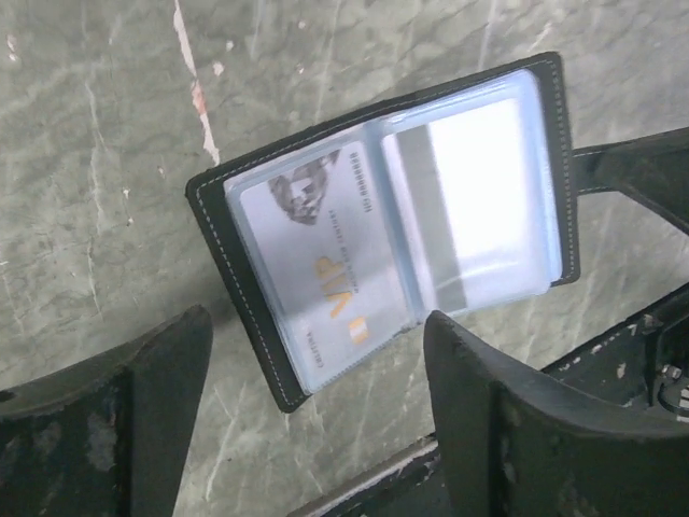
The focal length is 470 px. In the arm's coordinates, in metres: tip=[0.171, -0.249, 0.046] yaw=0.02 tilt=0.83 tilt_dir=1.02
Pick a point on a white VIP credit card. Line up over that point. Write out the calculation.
White VIP credit card: pixel (309, 204)
Spot straight below the gripper: (279, 292)
Offset right in the image ≈ 0.012 m
Offset up in the image ≈ 0.033 m
Image right, in the arm's axes = (cos(yaw), sin(yaw)) = (cos(0.02), sin(0.02)) = (1.000, 0.020)
Image up, in the arm's axes = (-sin(yaw), cos(yaw)) = (-0.020, 1.000)
Move = offset right * image right + offset up * image up = 0.012 * (1.000, 0.020) + 0.033 * (-0.020, 1.000) = (0.011, 0.033) m
New position = tip + move = (0.171, -0.249) + (0.011, 0.033) = (0.182, -0.216) m
Distance to move = sqrt(0.011^2 + 0.033^2) = 0.035 m
Lined up before the move (within 0.02 m)? 0.035 >= 0.02, so no
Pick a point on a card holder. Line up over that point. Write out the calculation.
Card holder: pixel (395, 215)
Spot straight below the gripper: (279, 292)
Offset right in the image ≈ 0.050 m
Offset up in the image ≈ 0.027 m
Image right, in the arm's axes = (cos(yaw), sin(yaw)) = (cos(0.02), sin(0.02)) = (1.000, 0.020)
Image up, in the arm's axes = (-sin(yaw), cos(yaw)) = (-0.020, 1.000)
Move = offset right * image right + offset up * image up = 0.050 * (1.000, 0.020) + 0.027 * (-0.020, 1.000) = (0.049, 0.028) m
New position = tip + move = (0.171, -0.249) + (0.049, 0.028) = (0.220, -0.221) m
Distance to move = sqrt(0.049^2 + 0.028^2) = 0.056 m
Lined up before the move (within 0.02 m)? 0.056 >= 0.02, so no
